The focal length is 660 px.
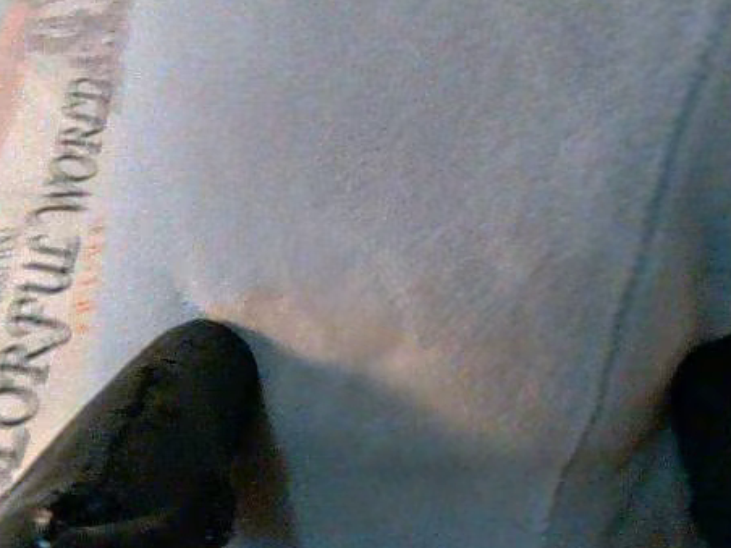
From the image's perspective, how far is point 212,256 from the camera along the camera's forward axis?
0.09 metres

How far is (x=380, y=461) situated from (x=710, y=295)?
0.147ft

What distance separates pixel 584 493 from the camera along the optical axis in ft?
0.26

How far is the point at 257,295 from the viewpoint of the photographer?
0.09 meters

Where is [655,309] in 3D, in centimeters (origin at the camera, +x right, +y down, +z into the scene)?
(3.1, 0.4, 6.8)

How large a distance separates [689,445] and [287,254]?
0.183ft

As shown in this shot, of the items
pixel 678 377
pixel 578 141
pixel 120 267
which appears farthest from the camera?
pixel 120 267

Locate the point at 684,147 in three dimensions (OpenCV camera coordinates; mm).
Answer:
(30, -12, 59)

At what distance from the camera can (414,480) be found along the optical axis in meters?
0.08

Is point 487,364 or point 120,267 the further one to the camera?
point 120,267

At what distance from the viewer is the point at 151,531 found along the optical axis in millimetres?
66

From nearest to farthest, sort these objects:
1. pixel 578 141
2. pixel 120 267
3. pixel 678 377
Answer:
pixel 578 141 < pixel 678 377 < pixel 120 267

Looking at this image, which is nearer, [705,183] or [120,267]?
[705,183]

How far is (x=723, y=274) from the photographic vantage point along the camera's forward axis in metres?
0.07

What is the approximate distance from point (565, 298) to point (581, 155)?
0.047 ft

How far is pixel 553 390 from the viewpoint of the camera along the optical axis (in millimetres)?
71

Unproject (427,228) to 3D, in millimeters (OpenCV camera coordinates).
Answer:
(7, -5, 69)

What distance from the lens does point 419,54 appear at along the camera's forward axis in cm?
6.6

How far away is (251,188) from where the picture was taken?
0.268ft

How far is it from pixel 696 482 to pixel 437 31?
0.06m

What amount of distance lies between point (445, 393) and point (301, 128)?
34 mm

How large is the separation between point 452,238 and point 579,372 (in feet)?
0.07
